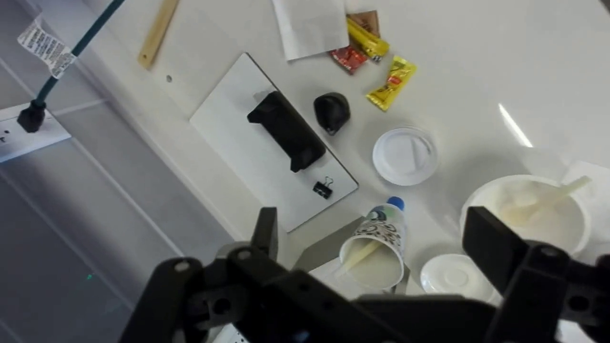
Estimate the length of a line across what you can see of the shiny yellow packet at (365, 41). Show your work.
Real size ≈ 6.3 cm
Edges: (347, 30), (384, 54)
Size in pixels = √((384 − 347)² + (54 − 30)²) = 44 px
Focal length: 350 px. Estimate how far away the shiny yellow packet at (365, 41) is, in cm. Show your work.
Distance from the camera = focal length × real size / size in pixels = 350 × 6.3 / 44 = 50.1 cm
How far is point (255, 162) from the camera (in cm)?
67.0
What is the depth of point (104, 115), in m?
0.60
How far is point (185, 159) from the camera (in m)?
0.64
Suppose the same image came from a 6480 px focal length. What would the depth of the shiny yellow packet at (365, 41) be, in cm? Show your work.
Distance from the camera = focal length × real size / size in pixels = 6480 × 6.3 / 44 = 927.8 cm
